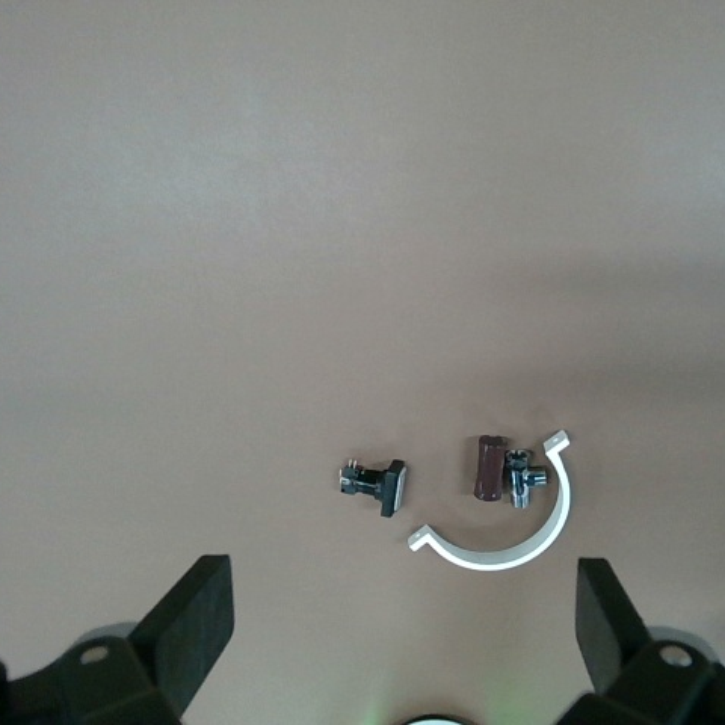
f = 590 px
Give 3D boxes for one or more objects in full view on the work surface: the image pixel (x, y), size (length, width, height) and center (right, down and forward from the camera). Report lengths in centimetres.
brown cylindrical knob: [493, 450]; [6.3, 2.8, 2.7]; [12.8, 10.5, 58.0] cm

